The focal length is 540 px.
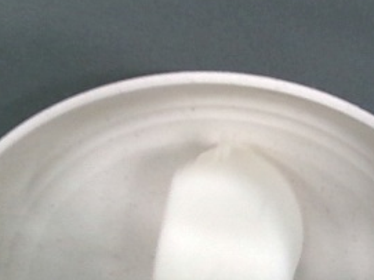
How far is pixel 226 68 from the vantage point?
0.579 feet

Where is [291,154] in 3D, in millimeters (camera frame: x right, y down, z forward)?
(35, 5, 175)

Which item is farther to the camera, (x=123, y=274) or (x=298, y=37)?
(x=123, y=274)

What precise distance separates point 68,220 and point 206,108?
0.204 ft

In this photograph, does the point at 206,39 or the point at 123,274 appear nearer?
the point at 206,39

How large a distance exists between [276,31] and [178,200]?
0.213 feet

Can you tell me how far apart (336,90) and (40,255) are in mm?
117

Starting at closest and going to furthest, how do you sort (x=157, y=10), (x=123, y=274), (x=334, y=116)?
1. (x=334, y=116)
2. (x=157, y=10)
3. (x=123, y=274)

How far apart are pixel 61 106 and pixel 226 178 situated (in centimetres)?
5.8

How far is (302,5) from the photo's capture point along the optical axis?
0.167 m

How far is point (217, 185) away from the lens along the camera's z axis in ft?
0.592

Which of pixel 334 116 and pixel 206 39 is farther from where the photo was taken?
pixel 206 39

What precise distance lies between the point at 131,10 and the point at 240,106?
4.7 cm

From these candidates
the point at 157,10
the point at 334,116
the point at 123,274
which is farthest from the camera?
the point at 123,274

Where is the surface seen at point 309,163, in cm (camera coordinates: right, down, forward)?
(4.1, 0.8, 17.5)

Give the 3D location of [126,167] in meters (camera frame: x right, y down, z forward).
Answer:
(-0.020, 0.009, 0.179)

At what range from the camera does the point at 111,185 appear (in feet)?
0.596

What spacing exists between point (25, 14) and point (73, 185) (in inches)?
2.27

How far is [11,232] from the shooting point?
186 mm

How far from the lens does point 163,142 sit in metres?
0.177

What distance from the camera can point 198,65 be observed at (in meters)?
0.178

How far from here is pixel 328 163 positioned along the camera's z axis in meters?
0.172

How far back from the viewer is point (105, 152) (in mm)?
176
